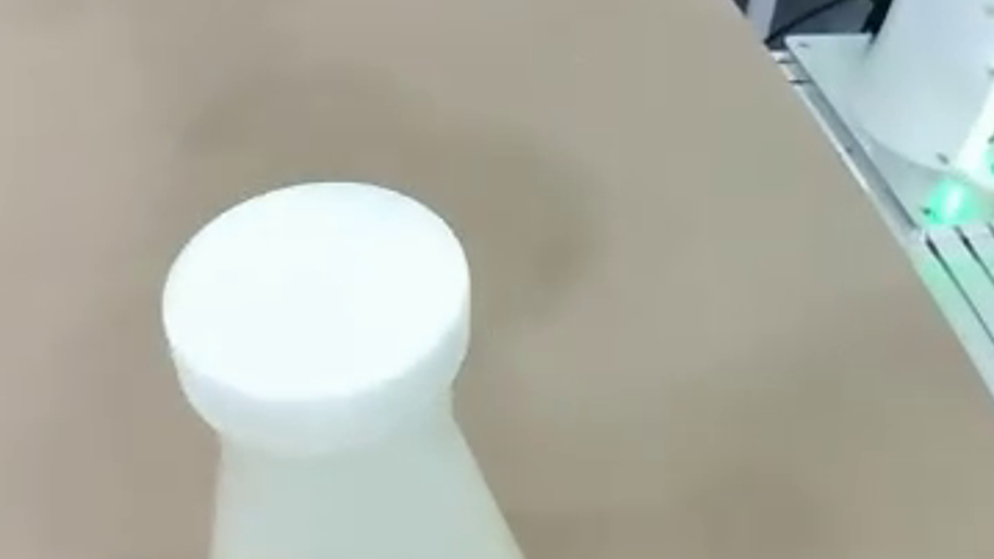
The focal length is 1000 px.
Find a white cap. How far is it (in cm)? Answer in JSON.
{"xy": [319, 300], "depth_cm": 16.1}
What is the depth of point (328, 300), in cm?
16.1
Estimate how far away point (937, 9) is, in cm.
60.8
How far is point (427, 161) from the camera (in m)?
0.458
